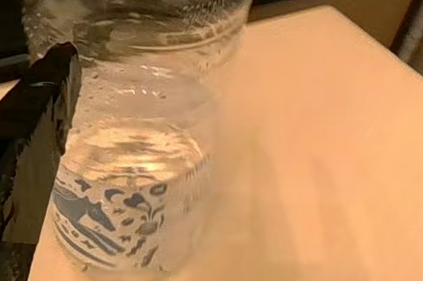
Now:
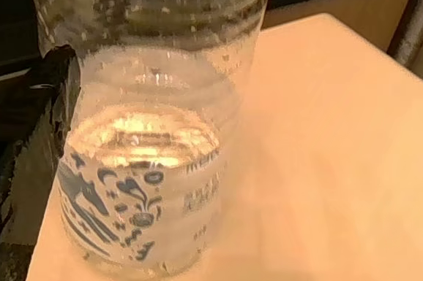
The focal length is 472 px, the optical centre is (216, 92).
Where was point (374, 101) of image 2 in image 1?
[365, 88]
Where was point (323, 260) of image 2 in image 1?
[307, 222]
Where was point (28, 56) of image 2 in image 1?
hidden
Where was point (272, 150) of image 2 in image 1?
[268, 128]
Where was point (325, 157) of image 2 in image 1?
[316, 135]
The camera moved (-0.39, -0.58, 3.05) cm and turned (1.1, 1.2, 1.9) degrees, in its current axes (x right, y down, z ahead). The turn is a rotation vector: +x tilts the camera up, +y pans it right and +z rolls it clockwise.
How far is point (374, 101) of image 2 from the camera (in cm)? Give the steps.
In image 1: (365, 88)
Lens distortion: small
With the camera's turn undone = (365, 88) rotated by (-1.1, -1.2, -1.9) degrees = (354, 92)
Shift in x = 354 - 374 = -20 px
Pixels from centre = 354 - 216 = 138 px
Depth = (focal length * move right - pixels from centre * move ahead) / shift = (472 * (-0.39) - 138 * 3.05) / (-20) = (-184.08 - 420.9) / (-20) = -604.98 / (-20) = 30.2 cm
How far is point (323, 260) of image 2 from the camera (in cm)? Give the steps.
In image 1: (307, 222)
Lens distortion: small
With the camera's turn undone = (307, 222) rotated by (-1.1, -1.2, -1.9) degrees = (302, 228)
Shift in y = 228 - 260 = -32 px
Pixels from centre = 228 - 92 = 136 px
Depth = (focal length * move down - pixels from centre * move ahead) / shift = (472 * (-0.58) - 136 * 3.05) / (-32) = (-273.76 - 414.8) / (-32) = -688.56 / (-32) = 21.5 cm
